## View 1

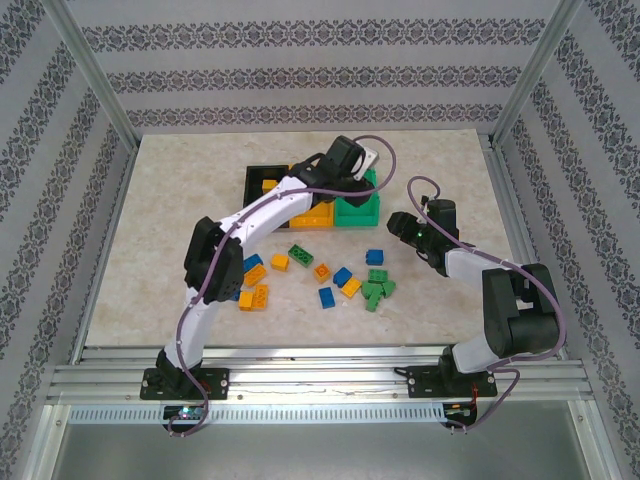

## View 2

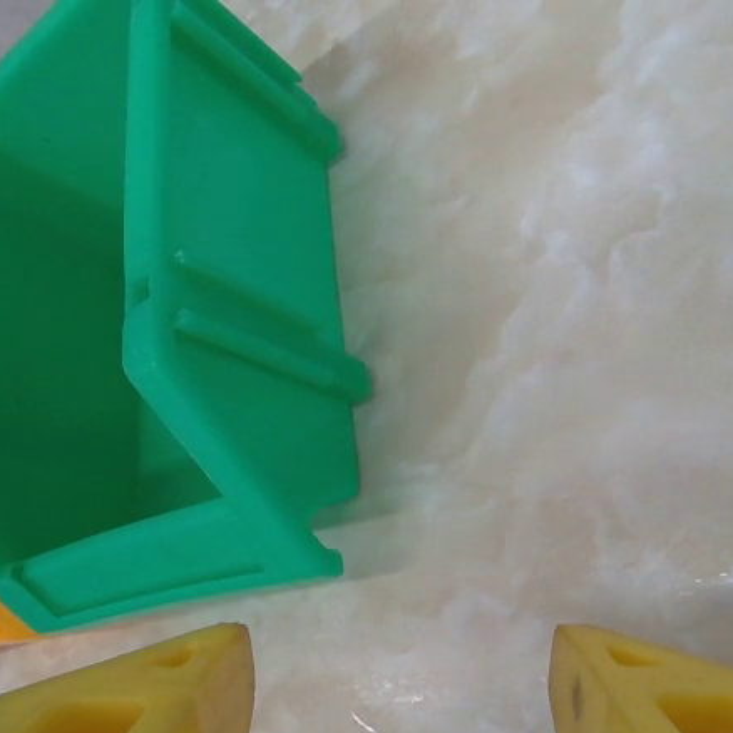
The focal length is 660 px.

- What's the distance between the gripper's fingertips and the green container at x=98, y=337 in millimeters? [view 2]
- Roughly 204mm
